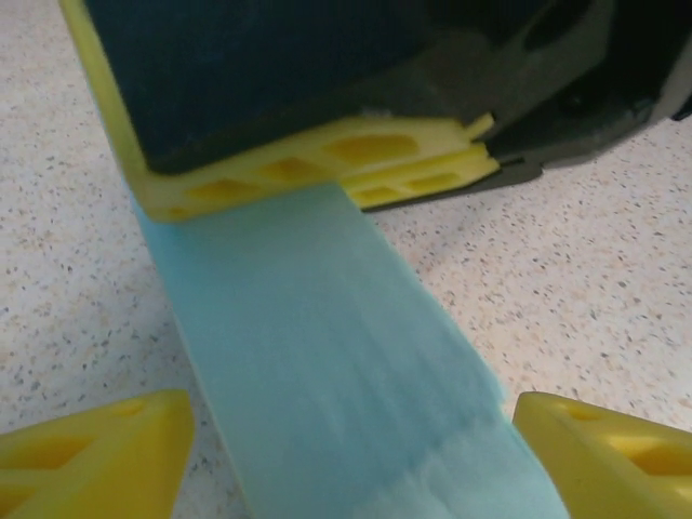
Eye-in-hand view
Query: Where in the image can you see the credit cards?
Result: I can't tell, because I don't see any credit cards.
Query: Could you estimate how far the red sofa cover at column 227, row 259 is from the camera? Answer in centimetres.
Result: I can't see the red sofa cover here.
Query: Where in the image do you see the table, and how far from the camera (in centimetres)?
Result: column 562, row 303, 20.6 centimetres
